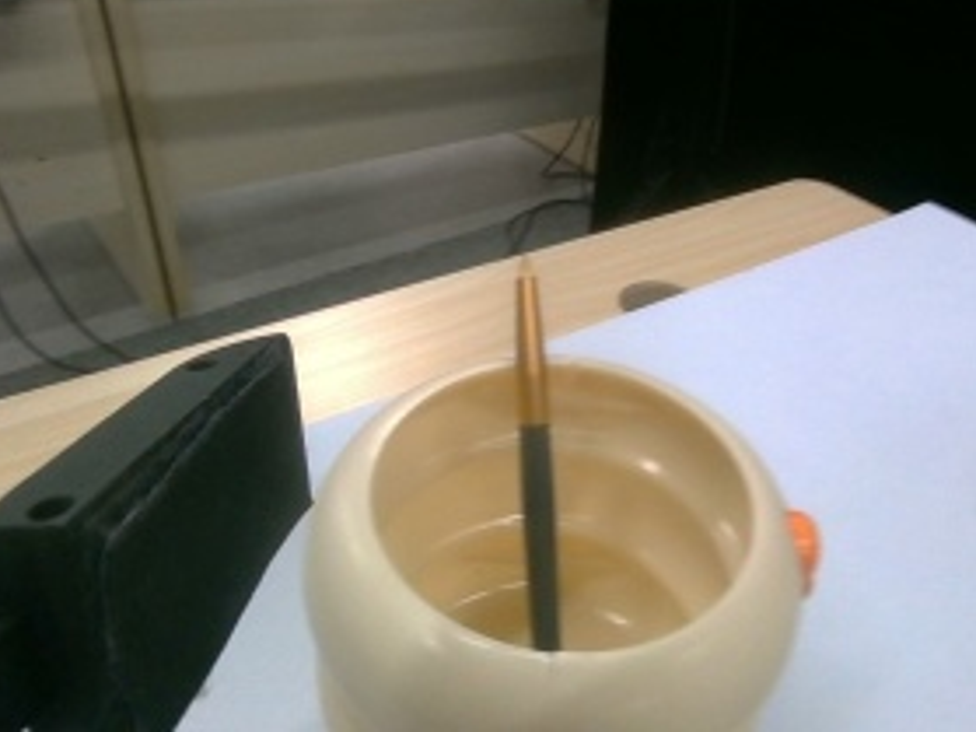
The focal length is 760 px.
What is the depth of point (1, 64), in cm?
103.7
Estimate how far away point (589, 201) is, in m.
2.080
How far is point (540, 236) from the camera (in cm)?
191.1
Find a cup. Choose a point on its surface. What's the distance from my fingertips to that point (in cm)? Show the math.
Where the fingertips would meet: pixel (649, 362), depth ≈ 11.4 cm
Cup: pixel (442, 639), depth ≈ 12.3 cm
Forward = object depth − fingertip depth = 12.3 − 11.4 = 0.9 cm
Right of the fingertips ≈ -3.3 cm
Down from the fingertips ≈ 4.6 cm
Total distance = √(forward² + right² + down²) = √(0.9² + (-3.3)² + 4.6²) = 5.7 cm
